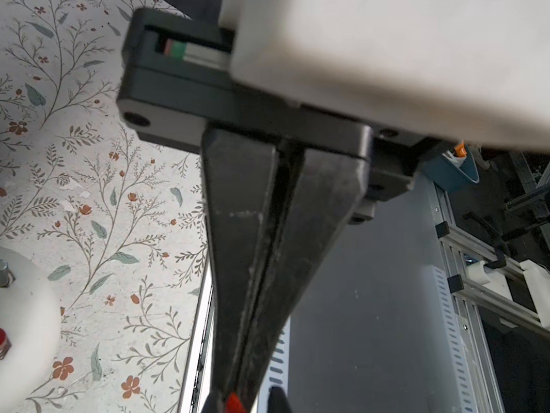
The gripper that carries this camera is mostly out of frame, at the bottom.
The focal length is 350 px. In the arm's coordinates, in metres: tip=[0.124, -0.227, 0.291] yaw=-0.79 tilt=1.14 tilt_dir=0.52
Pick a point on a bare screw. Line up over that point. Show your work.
Bare screw: pixel (0, 272)
Going straight down, the gripper lands at: (235, 408)
Error right in the image: about -0.087 m
Error up in the image: about 0.080 m
Image right, in the arm's axes = (cos(yaw), sin(yaw)) = (cos(-0.79), sin(-0.79)) = (0.704, -0.710)
Image up, in the arm's axes = (-sin(yaw), cos(yaw)) = (0.710, 0.704)
Move = error right * image right + error up * image up = -0.087 * (0.704, -0.710) + 0.080 * (0.710, 0.704) = (-0.004, 0.118) m
Goal = tip + move = (0.124, -0.227) + (-0.004, 0.118) = (0.120, -0.109) m
Length of the move = sqrt((-0.004)^2 + 0.118^2) = 0.118 m
Lined up to begin with (within 0.02 m)? 0.118 >= 0.02, so no
